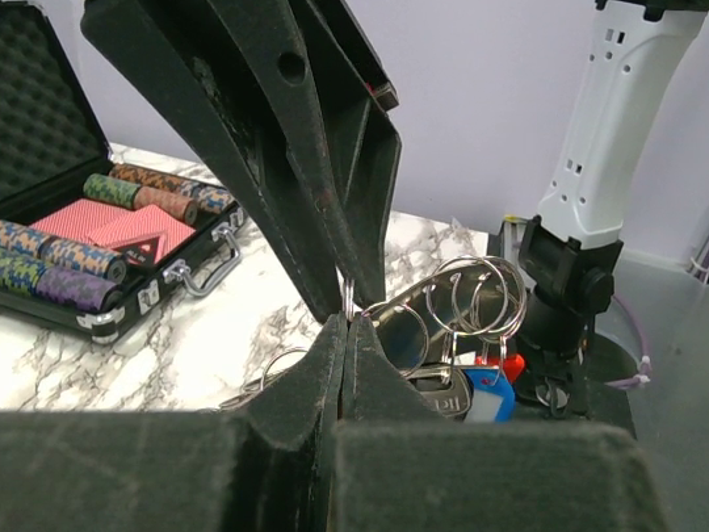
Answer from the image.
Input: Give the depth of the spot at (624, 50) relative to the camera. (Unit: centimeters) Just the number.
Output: 35.7
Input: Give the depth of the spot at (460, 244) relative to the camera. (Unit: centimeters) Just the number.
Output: 73.3
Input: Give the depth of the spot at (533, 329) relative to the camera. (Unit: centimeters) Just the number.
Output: 52.4
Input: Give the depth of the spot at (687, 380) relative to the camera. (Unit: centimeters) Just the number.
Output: 53.4
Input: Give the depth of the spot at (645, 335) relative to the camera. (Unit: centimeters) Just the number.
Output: 59.5
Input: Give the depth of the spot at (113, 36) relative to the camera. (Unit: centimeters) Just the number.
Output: 14.8
